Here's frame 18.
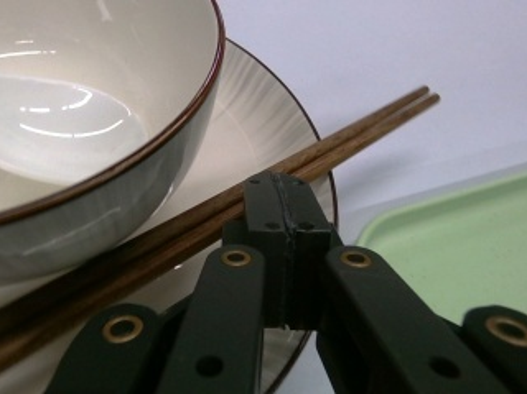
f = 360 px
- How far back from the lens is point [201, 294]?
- 62 millimeters
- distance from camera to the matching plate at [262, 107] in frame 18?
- 149 millimeters
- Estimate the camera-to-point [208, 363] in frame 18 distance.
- 50 millimeters
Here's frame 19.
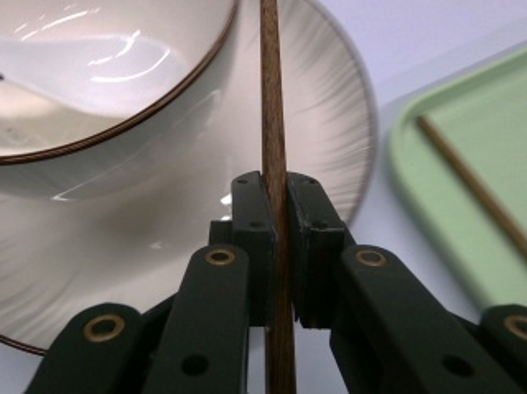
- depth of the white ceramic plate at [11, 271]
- 124 millimeters
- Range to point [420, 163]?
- 164 millimeters
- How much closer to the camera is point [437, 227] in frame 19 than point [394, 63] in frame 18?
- 79 millimeters
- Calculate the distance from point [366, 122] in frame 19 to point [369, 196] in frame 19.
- 35 millimeters
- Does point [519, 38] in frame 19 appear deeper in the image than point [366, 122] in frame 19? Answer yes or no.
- yes
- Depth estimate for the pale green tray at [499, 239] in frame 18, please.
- 166 millimeters
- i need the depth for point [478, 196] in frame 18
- 168 millimeters
